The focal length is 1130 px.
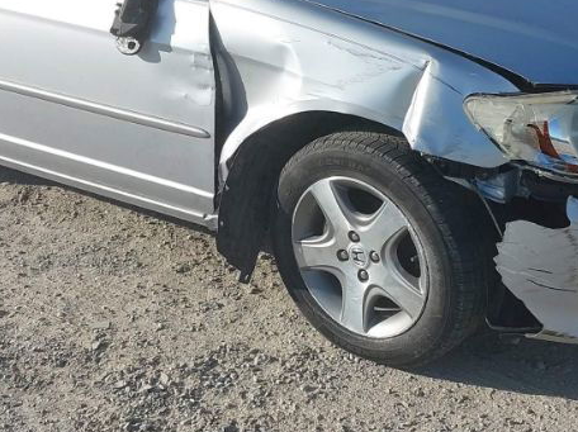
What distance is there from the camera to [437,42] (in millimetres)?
3090

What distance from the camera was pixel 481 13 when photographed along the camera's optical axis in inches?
127

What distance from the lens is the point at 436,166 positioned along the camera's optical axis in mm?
3036

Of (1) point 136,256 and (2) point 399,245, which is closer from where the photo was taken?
(2) point 399,245

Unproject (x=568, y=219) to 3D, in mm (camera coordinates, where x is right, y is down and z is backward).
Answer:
(723, 9, -2941)

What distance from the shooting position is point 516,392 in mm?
3291

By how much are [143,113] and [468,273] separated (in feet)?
3.97

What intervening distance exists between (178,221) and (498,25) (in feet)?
4.34

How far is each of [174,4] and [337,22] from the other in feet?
1.92

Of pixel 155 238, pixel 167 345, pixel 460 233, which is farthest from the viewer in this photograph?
pixel 155 238

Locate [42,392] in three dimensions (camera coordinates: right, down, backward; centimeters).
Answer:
(-73, 52, -340)

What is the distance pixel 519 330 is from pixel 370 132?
684mm

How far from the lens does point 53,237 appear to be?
4.40m

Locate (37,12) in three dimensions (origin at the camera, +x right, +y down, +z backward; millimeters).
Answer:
(-854, -692, -3815)

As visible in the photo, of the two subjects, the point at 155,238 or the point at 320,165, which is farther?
the point at 155,238

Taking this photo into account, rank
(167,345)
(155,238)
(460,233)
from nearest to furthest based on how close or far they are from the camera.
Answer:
(460,233) → (167,345) → (155,238)

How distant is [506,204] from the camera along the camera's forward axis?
2991mm

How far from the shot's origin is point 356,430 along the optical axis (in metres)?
3.15

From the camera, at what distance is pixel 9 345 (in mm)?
3665

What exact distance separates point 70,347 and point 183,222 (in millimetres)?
560

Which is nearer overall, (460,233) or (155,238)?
(460,233)

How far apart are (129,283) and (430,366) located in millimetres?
1179

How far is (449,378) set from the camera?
11.0 feet
